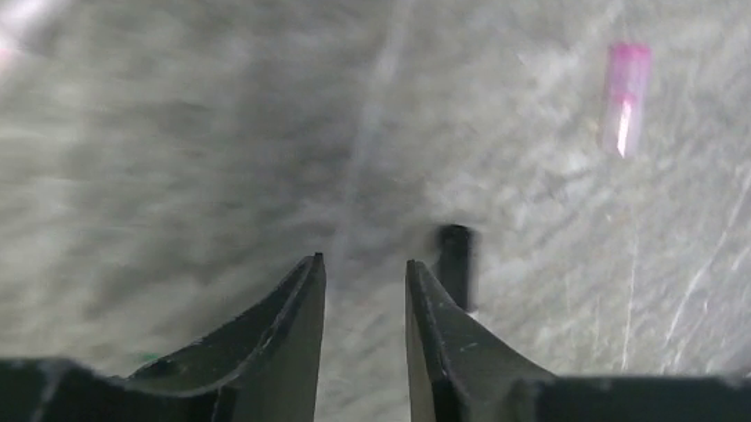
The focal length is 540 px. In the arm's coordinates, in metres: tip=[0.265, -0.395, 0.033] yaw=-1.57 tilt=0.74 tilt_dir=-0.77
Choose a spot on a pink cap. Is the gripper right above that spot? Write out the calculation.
Pink cap: at (625, 97)
Where the gripper would land: (337, 247)
Offset right in the image ≈ 0.118 m
Offset up in the image ≈ 0.036 m
Image right, in the arm's axes = (cos(yaw), sin(yaw)) = (cos(-1.57), sin(-1.57)) = (0.001, -1.000)
Image up, in the arm's axes = (-sin(yaw), cos(yaw)) = (1.000, 0.001)
Move = offset right · image right + offset up · image up = 0.118 · (0.001, -1.000) + 0.036 · (1.000, 0.001) = (0.036, -0.118) m
New position = tip + move = (0.265, -0.395) + (0.036, -0.118) = (0.301, -0.513) m
Length of the move = √(0.036² + (-0.118)²) = 0.123 m
Lined up (within 0.02 m)? 0.123 ≥ 0.02, so no
